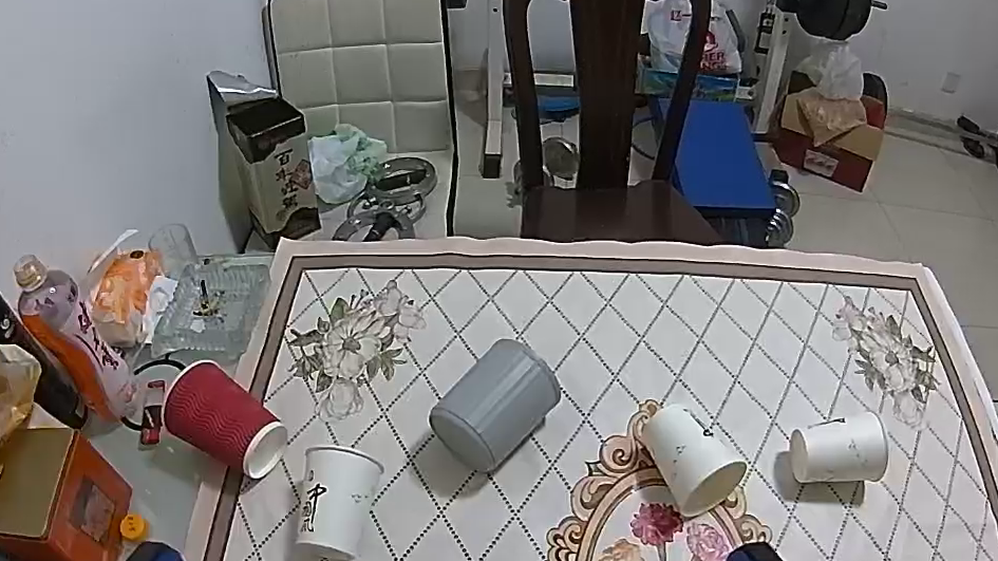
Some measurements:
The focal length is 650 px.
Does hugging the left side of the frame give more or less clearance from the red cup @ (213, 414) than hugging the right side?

less

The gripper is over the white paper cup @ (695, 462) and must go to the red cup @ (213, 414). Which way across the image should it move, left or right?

left

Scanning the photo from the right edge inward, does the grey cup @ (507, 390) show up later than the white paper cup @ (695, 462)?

yes

